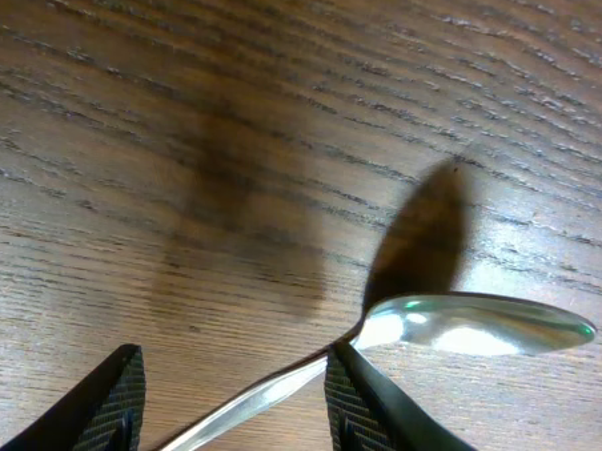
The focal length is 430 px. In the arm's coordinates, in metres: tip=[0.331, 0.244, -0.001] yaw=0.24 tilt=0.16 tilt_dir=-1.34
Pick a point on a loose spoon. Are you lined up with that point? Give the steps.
Loose spoon: at (478, 325)
Where the gripper would land: (234, 331)
Error right in the image ≈ 0.058 m
Error up in the image ≈ 0.001 m
Image right, in the arm's axes = (cos(yaw), sin(yaw)) = (cos(0.24), sin(0.24)) = (0.971, 0.238)
Image up, in the arm's axes = (-sin(yaw), cos(yaw)) = (-0.238, 0.971)
Move = error right · image right + error up · image up = 0.058 · (0.971, 0.238) + 0.001 · (-0.238, 0.971) = (0.056, 0.015) m
Target = tip + move = (0.331, 0.244) + (0.056, 0.015) = (0.387, 0.259) m
Length of the move = √(0.056² + 0.015²) = 0.058 m
Lined up (within 0.02 m)? 0.058 ≥ 0.02, so no
